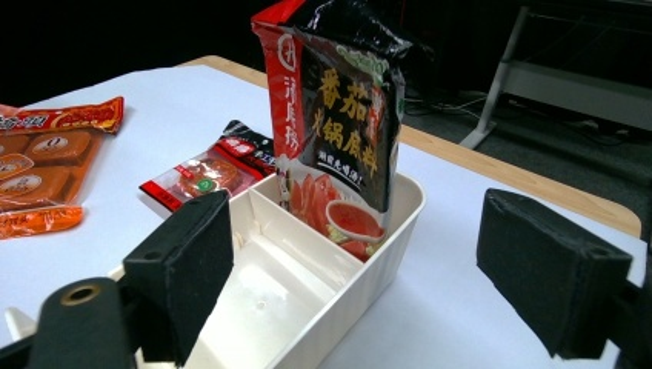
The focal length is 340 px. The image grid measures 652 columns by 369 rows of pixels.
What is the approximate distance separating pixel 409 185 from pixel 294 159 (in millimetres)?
94

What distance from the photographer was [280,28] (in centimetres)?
21.3

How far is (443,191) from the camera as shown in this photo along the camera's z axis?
37.9 centimetres

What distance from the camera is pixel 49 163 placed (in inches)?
14.82

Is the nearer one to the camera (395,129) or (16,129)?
(395,129)

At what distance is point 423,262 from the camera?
1.001 feet

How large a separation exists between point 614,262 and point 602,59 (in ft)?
6.424

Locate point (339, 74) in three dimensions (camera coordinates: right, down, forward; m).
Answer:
(0.008, -0.067, 0.203)

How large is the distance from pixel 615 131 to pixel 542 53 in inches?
22.39

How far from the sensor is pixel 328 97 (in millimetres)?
218

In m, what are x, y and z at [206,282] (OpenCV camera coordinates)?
(-0.028, 0.023, 0.080)

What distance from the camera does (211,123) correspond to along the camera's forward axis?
0.484 meters

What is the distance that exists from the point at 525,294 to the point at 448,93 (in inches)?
85.67

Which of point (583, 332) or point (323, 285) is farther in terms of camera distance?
point (323, 285)

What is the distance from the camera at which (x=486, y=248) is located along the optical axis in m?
0.092

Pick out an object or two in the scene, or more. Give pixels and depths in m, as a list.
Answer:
- small red-and-black packet [211,174]: 0.362 m
- large orange snack packet [46,165]: 0.374 m
- white divided tray [385,254]: 0.210 m
- tall red-and-black sauce pouch [339,116]: 0.212 m

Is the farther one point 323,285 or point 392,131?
point 323,285

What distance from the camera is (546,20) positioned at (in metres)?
1.526
